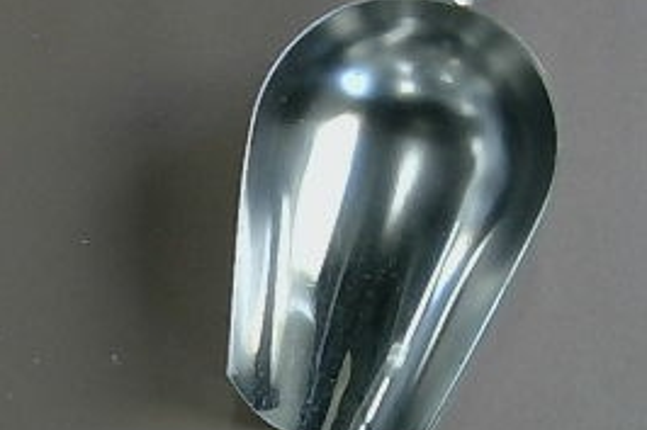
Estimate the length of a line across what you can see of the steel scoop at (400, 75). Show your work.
Actual size ≈ 8.5 cm
Edge pixels: (283, 52), (550, 106)
Size in pixels = √((550 − 283)² + (106 − 52)²) = 272 px
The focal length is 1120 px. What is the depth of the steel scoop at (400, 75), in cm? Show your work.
Depth = focal length × actual size / size in pixels = 1120 × 8.5 / 272 = 35.0 cm
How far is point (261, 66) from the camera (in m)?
0.398
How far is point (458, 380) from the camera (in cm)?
36.9
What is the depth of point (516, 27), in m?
0.396
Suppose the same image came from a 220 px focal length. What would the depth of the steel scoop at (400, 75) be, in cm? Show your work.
Depth = focal length × actual size / size in pixels = 220 × 8.5 / 272 = 6.9 cm
